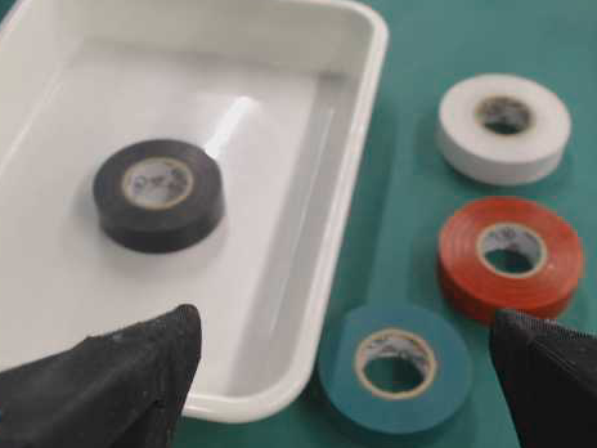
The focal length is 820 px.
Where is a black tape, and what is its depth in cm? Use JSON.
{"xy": [158, 189], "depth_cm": 44.4}
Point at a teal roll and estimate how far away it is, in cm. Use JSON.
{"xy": [381, 415], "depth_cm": 35.3}
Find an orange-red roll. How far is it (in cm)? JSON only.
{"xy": [512, 224], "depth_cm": 42.5}
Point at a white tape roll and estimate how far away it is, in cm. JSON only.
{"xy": [503, 128], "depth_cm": 48.6}
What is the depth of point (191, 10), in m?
0.510
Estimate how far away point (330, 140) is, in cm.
47.8
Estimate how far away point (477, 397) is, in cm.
38.2
